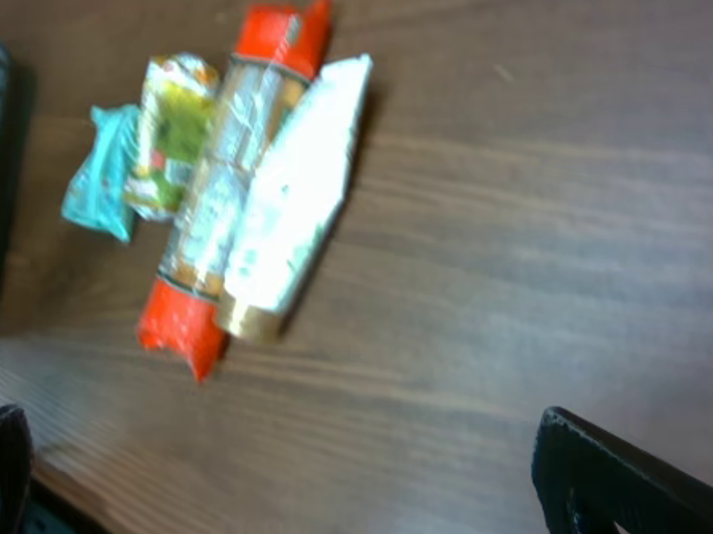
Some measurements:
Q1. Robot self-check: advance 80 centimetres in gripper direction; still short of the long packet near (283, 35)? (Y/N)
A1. N

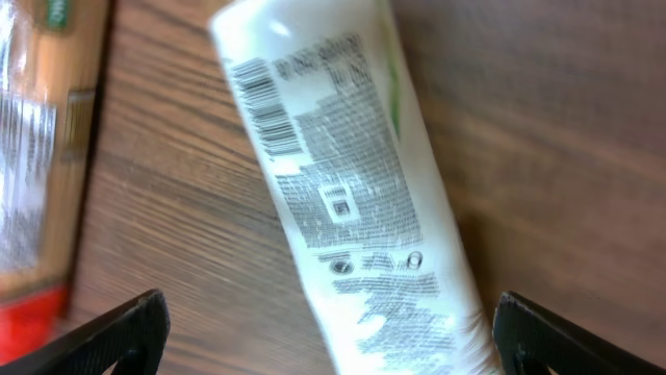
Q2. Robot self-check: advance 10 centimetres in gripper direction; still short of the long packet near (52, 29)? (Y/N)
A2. N

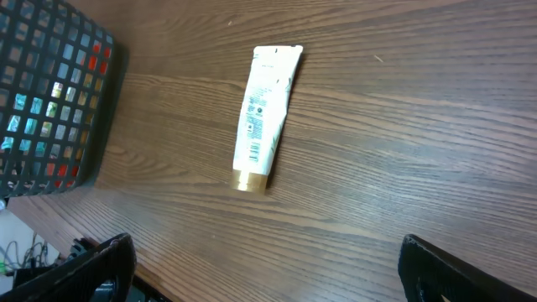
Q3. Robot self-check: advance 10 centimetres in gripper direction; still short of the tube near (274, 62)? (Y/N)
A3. Y

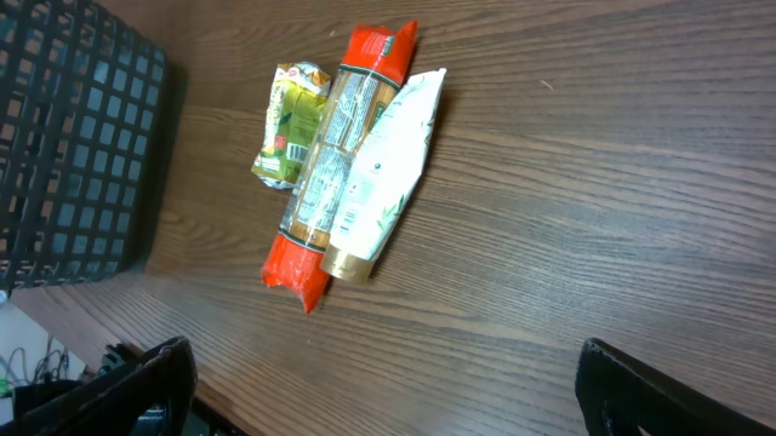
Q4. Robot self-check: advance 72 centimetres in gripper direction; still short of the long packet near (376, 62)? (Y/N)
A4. N

